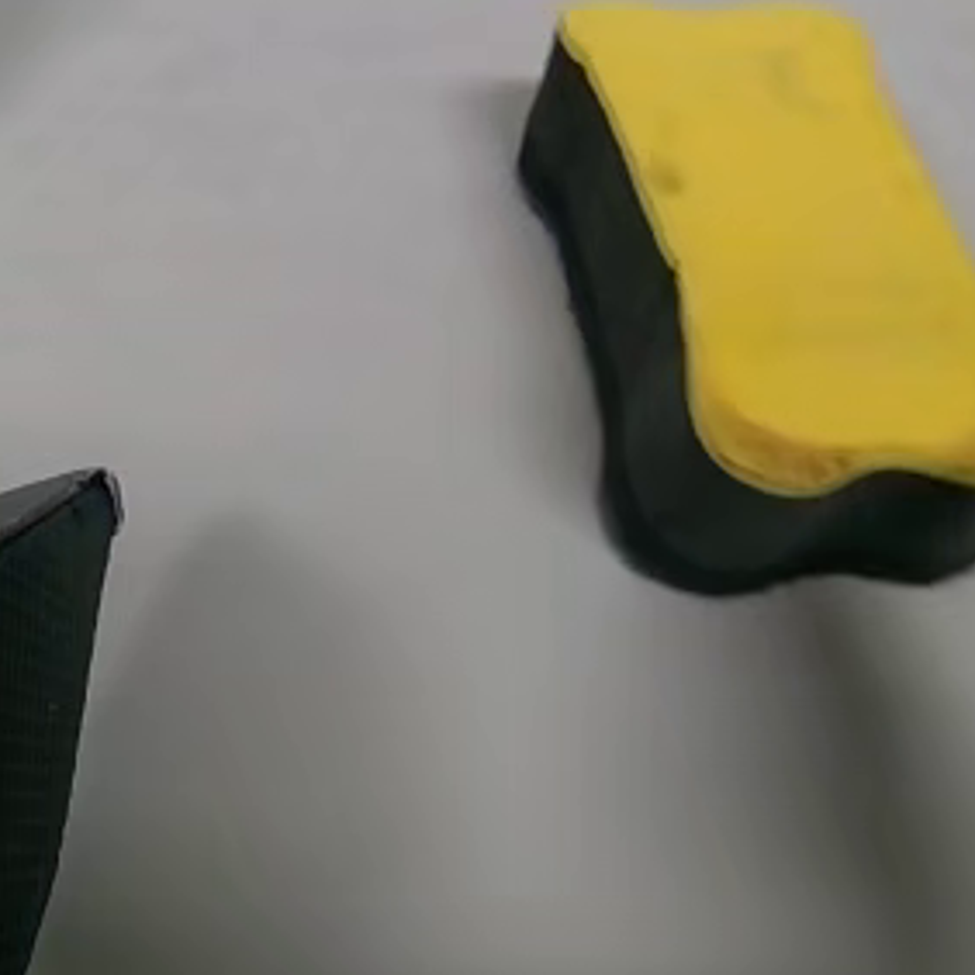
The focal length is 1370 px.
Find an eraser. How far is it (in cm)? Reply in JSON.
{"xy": [821, 382], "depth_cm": 10.8}
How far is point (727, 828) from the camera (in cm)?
10.9
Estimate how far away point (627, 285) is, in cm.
12.1
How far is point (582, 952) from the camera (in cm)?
10.1
